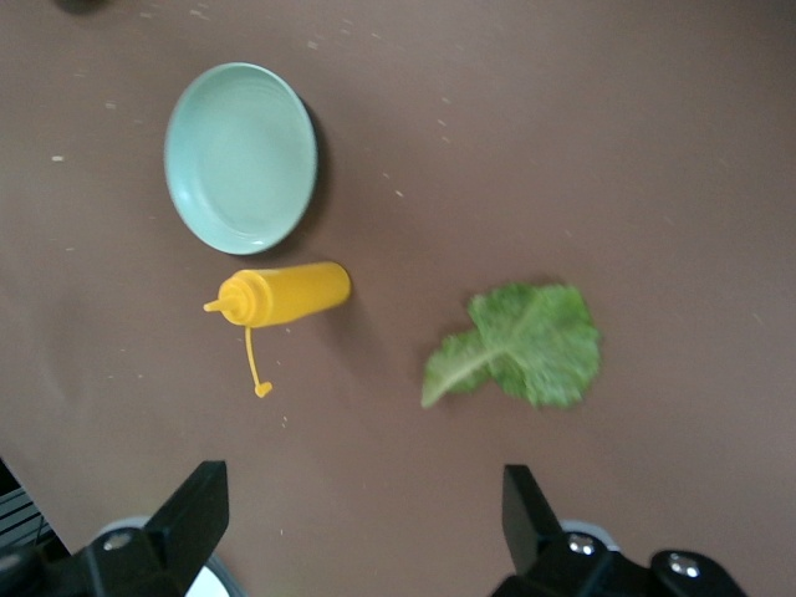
Q: How far forward until the jaws are level with the leaf at <535, 338> (cm)? Round it. Digits only.
A: 26
Q: Could you tell me how far to the left or right the leaf at <535, 338> is from the fingers (cm)? Round it.
A: right 13
